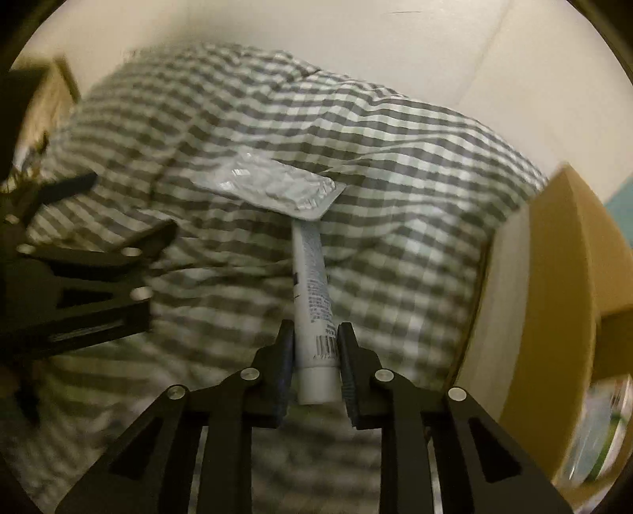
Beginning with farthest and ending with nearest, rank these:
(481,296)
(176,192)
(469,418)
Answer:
(176,192)
(481,296)
(469,418)

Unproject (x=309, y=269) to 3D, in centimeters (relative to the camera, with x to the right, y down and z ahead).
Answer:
(-0.4, 0.3, 12.6)

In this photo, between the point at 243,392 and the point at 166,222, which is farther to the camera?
the point at 166,222

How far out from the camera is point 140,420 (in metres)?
0.046

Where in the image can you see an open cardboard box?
(554, 277)

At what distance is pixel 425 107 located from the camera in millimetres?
189

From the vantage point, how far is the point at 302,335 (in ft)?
0.329

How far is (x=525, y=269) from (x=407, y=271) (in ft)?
0.261

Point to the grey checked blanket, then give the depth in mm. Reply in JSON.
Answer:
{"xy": [396, 166], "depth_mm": 177}

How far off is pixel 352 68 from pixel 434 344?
0.302 metres

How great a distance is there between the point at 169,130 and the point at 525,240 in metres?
0.296

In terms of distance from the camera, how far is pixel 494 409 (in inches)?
2.93

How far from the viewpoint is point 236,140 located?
188 millimetres

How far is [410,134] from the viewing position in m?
0.187

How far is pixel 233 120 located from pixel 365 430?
25.6 cm

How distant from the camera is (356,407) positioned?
0.067m

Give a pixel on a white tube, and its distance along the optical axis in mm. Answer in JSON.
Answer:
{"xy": [315, 301], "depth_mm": 111}

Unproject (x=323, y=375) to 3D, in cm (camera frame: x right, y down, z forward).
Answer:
(0.2, 4.4, 9.0)

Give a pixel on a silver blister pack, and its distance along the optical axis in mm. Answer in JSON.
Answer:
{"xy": [273, 190], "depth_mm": 148}

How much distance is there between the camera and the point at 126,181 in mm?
162

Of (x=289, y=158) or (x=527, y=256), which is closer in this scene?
(x=527, y=256)
